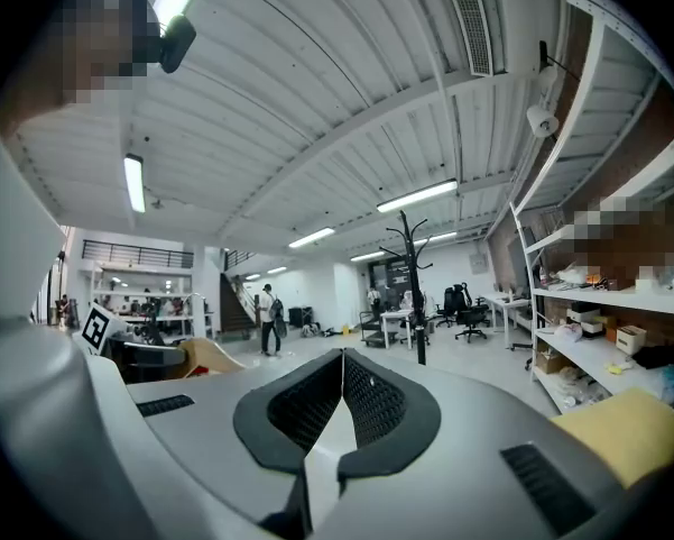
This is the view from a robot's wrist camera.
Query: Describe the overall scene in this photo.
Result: This is a wide fisheye view of a bright, white workshop or office space, with a grey gripper with dark textured pads in the foreground. Desks, office chairs and a dark coat stand are further back, with cluttered white shelves on the right and a staircase on the left. A person wearing a cap and carrying a bag stands in the background under long ceiling lights.
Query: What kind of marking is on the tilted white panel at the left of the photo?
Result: It has a black-and-white square marker pattern, similar to a fiducial tag.
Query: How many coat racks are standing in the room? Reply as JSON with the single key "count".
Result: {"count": 1}
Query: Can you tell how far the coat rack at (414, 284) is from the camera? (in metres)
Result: Approximately 0.99 meters.
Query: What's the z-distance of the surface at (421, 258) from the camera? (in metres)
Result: Approximately 5.52 meters.
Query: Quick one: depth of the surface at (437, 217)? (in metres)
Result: Approximately 3.74 meters.
